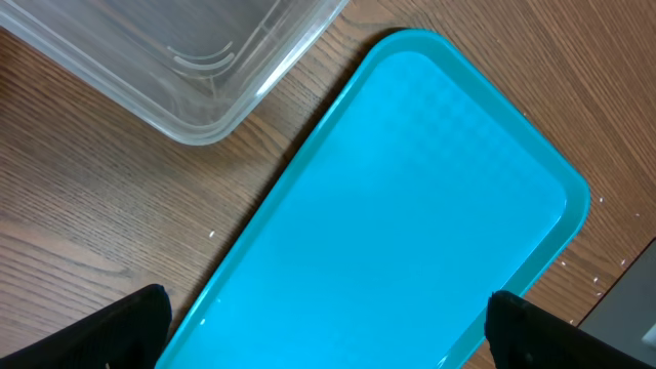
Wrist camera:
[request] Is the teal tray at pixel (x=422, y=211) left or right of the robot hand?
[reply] right
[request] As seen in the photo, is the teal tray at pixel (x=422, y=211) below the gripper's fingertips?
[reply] no
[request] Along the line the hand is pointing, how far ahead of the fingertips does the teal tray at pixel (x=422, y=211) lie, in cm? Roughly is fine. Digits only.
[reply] 20
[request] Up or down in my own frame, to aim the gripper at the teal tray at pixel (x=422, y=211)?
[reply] down
